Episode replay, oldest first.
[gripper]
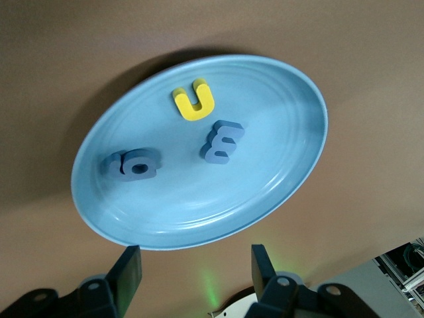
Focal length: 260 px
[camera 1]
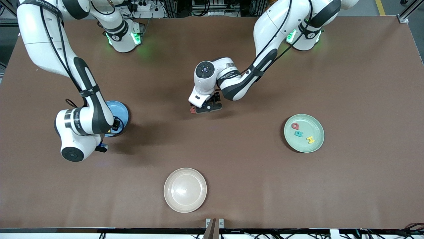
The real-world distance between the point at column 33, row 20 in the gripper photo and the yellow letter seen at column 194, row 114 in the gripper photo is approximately 4 in.
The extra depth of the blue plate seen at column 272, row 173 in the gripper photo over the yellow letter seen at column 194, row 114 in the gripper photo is 3 in.
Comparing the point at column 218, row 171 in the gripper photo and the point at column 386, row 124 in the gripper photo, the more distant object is the point at column 386, row 124 in the gripper photo.
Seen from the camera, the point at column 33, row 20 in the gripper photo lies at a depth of 5 in.
